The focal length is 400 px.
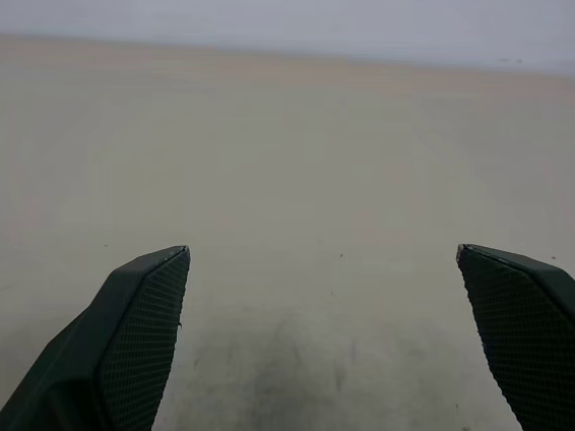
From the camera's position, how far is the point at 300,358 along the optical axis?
0.16m

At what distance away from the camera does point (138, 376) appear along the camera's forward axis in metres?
0.07

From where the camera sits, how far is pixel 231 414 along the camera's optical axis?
0.442ft

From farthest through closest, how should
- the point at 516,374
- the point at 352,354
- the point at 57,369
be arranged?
the point at 352,354, the point at 516,374, the point at 57,369

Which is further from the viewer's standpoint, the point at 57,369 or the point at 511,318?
the point at 511,318

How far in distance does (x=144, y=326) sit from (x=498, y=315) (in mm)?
73

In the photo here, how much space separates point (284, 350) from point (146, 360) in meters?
0.09

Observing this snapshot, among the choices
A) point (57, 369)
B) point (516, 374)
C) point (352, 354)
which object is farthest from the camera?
point (352, 354)

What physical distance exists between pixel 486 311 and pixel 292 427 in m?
0.08

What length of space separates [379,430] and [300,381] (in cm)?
3.1

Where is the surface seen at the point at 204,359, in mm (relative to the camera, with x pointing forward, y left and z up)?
(150, 31, -54)

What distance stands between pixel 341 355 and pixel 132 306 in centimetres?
10.9

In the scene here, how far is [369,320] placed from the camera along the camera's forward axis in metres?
0.17

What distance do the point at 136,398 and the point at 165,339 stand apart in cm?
1.8

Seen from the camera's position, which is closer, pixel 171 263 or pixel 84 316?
pixel 84 316

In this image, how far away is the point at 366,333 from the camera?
0.17 m

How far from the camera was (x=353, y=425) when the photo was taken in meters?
0.14

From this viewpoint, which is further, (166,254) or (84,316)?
(166,254)

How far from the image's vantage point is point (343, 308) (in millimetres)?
177

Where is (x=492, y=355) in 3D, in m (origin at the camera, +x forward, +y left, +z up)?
(0.090, -0.045, -0.031)

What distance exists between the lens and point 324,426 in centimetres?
13.6

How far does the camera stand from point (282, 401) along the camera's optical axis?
0.465ft

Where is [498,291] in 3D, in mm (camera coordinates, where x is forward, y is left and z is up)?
(88, -45, -16)
